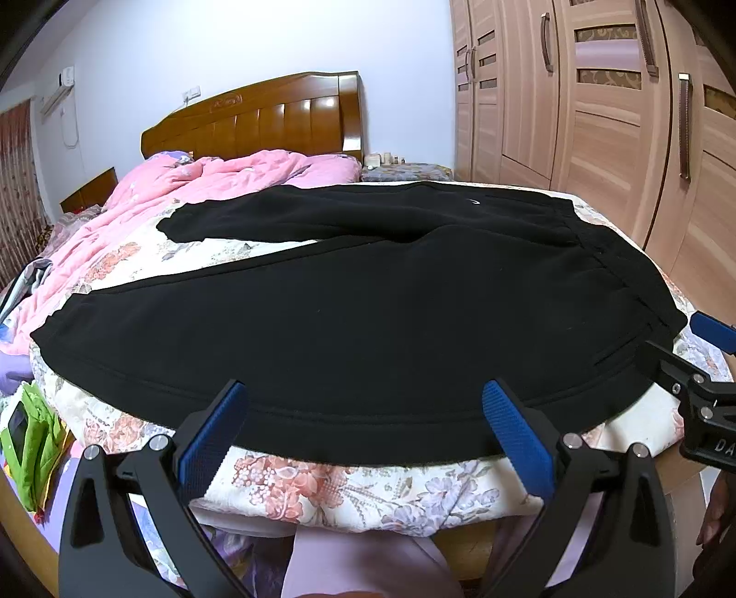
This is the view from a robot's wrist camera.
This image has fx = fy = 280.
the spot at pixel [430, 146] range from camera (meters): 1.64
the spot at pixel [430, 146] to the spot at pixel [310, 292] straight line (meters): 1.78
distance from the spot at pixel [243, 404] to the spot at pixel [226, 137] (meters): 1.98
range to the spot at pixel [310, 292] (meters): 0.26
depth of the spot at pixel [556, 112] (meters): 0.51
estimated depth of the spot at pixel [243, 404] (meters): 0.11
the spot at pixel [145, 162] depth estimate (meters): 1.29
the spot at pixel [435, 140] depth estimate (meters): 1.60
